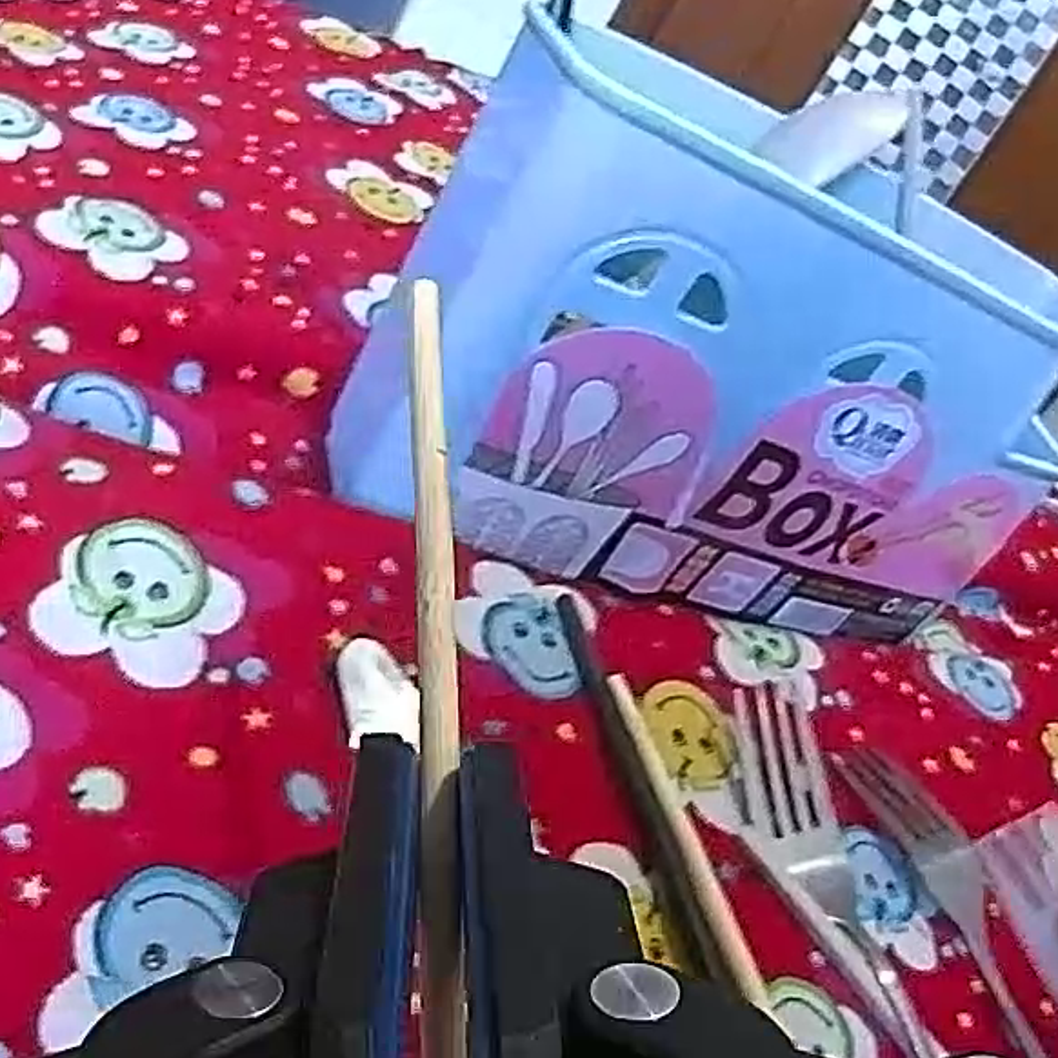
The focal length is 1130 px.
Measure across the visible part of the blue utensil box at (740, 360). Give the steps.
Actual size: about 12.2 cm
Endpoints: (653, 595), (830, 122)
Apparent size = sqrt((830 - 653)^2 + (595 - 122)^2) = 505 px
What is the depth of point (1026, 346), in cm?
24.2
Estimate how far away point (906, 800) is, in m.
0.248
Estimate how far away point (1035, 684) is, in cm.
32.5
